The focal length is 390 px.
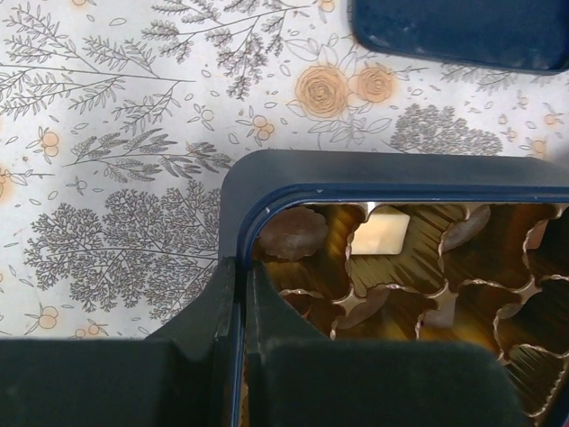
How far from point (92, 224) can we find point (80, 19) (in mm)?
140

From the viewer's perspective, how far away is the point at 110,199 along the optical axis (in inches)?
9.83

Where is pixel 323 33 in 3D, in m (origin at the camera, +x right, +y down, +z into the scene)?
(0.028, -0.131, 0.286)

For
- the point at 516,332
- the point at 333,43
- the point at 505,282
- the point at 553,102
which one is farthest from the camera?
the point at 553,102

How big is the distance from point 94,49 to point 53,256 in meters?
0.142

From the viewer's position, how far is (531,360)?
222 mm

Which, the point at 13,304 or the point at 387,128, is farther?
the point at 387,128

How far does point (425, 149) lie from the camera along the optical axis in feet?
0.984

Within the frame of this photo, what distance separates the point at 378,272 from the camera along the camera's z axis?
0.190 meters

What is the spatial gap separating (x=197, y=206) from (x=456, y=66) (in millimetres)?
223

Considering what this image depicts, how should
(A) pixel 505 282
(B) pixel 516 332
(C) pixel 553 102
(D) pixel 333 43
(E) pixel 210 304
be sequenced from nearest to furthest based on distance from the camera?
(E) pixel 210 304 → (A) pixel 505 282 → (B) pixel 516 332 → (D) pixel 333 43 → (C) pixel 553 102

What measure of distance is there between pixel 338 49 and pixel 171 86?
0.124m

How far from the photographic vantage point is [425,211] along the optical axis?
0.187 m

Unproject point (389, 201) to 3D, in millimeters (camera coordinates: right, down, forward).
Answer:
(36, -4, 141)

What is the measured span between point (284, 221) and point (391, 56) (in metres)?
0.191

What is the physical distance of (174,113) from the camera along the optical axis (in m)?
0.261

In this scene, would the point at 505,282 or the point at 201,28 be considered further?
the point at 201,28

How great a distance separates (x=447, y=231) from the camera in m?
0.183

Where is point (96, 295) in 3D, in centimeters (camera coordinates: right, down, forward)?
(-12.5, 5.4, 24.6)

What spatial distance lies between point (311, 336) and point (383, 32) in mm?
275

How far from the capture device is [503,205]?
19.2 cm

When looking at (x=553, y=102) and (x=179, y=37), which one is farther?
(x=553, y=102)

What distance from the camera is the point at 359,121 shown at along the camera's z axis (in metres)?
0.290
